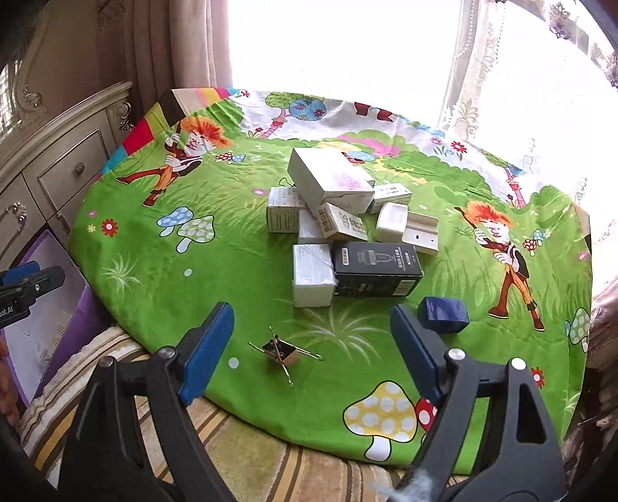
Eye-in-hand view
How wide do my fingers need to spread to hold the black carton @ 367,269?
Looks like 0.052 m.
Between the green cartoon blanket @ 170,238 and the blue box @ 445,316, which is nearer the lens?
The blue box is nearer the lens.
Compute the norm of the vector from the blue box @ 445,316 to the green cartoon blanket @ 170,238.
Just about 0.320 m.
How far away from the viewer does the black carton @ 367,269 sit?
It's about 0.203 m away.
